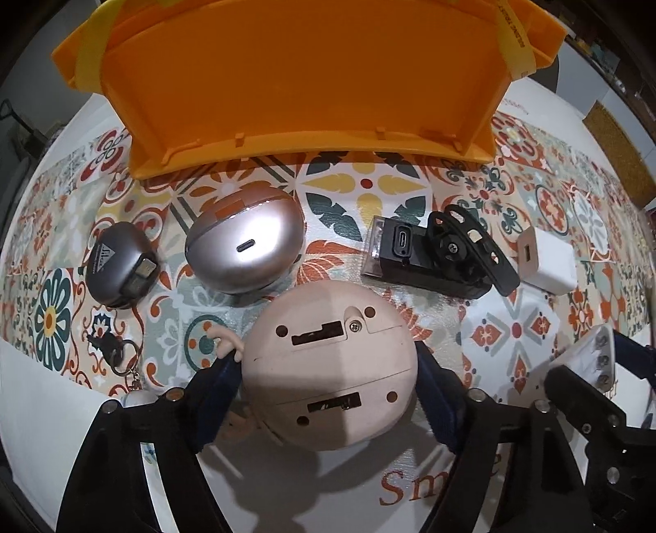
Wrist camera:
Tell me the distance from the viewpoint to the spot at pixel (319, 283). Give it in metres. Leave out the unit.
0.100
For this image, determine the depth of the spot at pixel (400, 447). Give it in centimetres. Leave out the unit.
10.5
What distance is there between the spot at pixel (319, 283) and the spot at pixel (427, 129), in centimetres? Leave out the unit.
13.7
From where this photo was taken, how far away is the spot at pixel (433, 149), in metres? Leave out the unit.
0.145
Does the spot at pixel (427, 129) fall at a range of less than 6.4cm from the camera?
no
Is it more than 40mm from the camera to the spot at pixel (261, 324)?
yes
